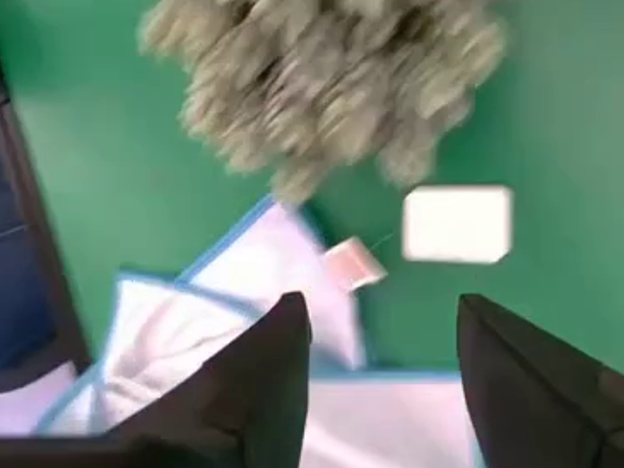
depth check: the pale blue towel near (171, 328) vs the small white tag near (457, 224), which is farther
the pale blue towel

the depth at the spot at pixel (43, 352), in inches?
about 23.7 inches

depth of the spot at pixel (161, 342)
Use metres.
about 0.348 metres

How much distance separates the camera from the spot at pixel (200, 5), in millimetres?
about 185 millimetres

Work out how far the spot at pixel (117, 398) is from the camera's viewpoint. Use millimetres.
about 356 millimetres

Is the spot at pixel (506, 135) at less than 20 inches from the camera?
yes

